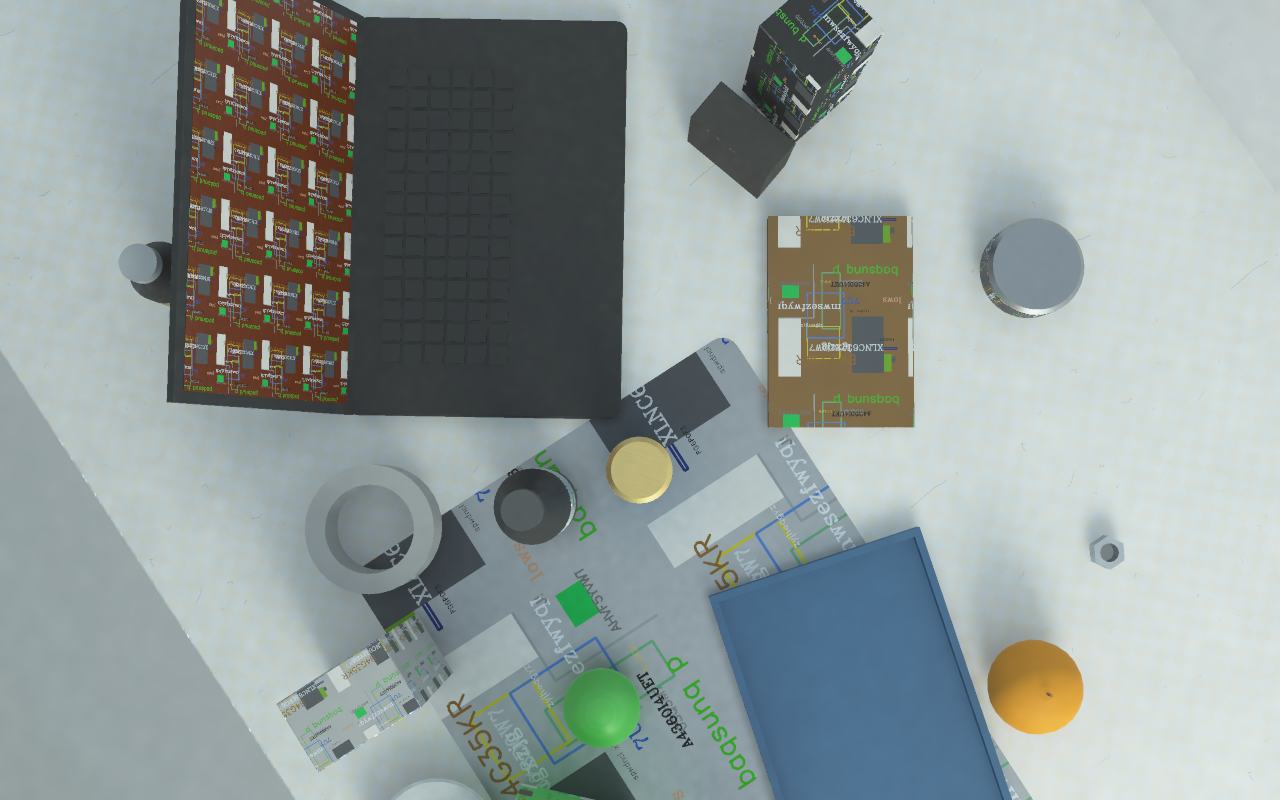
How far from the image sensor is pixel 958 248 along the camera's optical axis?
122.7 cm

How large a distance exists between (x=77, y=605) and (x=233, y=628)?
320 mm

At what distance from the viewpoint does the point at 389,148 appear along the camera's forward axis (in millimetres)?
1218

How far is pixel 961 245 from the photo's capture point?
1227mm

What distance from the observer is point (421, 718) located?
1206 millimetres

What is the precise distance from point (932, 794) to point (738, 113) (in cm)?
61.4

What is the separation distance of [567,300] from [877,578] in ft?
1.209

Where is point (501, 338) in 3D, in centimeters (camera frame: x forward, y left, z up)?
(120.9, 12.3, 5.4)

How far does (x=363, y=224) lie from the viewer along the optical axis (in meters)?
1.215

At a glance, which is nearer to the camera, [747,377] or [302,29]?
[302,29]

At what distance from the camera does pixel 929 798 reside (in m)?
1.199

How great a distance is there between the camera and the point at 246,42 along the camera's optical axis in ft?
3.548

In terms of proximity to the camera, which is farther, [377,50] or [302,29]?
[377,50]

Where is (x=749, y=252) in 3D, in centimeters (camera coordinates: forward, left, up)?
(122.6, -9.8, 13.2)

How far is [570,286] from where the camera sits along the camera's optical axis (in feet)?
3.978

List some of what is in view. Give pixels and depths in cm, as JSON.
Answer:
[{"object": "can", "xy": [639, 470], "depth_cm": 108.3}]

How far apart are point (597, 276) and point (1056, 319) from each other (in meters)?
0.412
